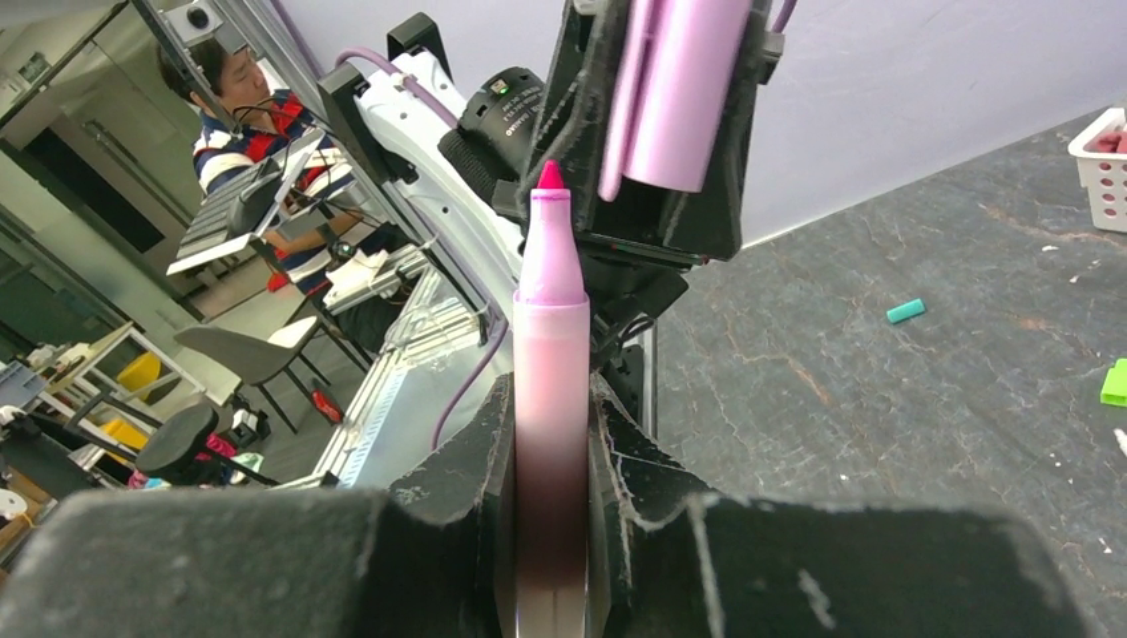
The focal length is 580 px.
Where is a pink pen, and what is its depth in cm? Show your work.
Location: (549, 299)
Edge pixels: (516, 398), (588, 398)
Size in pixels = 588 - 516 = 72 px
Real size ≈ 1.3 cm
Distance = focal length * real size / size in pixels = 580 * 1.3 / 72 = 10.5 cm
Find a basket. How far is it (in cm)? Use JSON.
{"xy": [1101, 166], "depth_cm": 45.3}
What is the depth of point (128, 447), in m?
3.477
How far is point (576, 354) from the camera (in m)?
0.103
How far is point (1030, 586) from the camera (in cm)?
3.1
